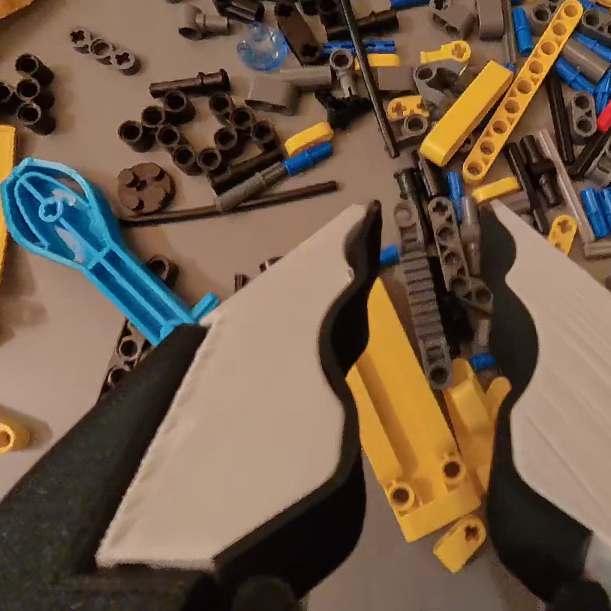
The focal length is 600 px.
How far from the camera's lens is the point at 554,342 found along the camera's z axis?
3.41 inches

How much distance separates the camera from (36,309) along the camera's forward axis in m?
0.201

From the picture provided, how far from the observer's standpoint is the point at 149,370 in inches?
3.71

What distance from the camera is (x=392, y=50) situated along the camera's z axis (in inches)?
7.42

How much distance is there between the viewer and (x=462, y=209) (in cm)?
17.6

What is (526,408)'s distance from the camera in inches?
3.03

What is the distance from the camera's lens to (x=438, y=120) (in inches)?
7.22
